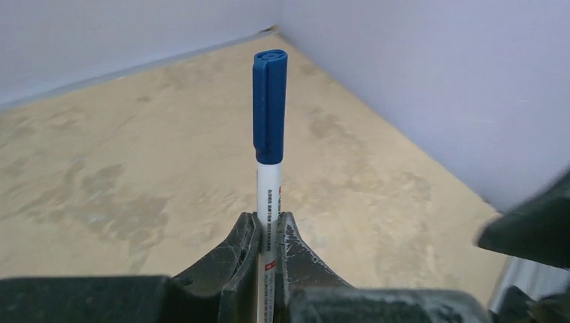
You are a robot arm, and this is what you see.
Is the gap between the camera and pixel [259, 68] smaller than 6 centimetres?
No.

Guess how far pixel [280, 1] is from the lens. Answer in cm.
~81.2 centimetres.

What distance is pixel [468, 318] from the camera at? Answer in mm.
~31 millimetres.

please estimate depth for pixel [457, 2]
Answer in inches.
~22.0 inches.

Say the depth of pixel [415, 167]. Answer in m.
~0.646 metres.

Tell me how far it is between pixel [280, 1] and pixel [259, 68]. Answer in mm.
~793 millimetres.

